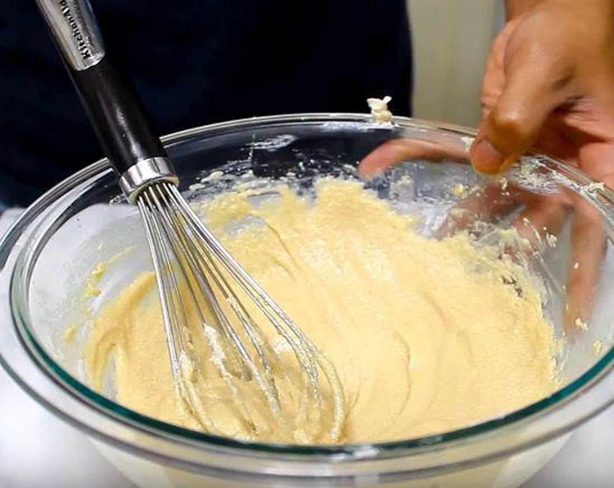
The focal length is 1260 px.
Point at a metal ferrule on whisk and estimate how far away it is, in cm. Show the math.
Pixel: (147, 176)
Edge pixels: (120, 186), (172, 165)
Size in the image = √((172 − 120)² + (186 − 165)²) = 56 px
True size ≈ 2.5 cm
Distance from the camera = focal length × true size / size in the image = 1260 × 2.5 / 56 = 56.2 cm
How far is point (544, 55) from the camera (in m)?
0.63
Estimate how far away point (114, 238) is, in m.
0.64
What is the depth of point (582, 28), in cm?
64.7
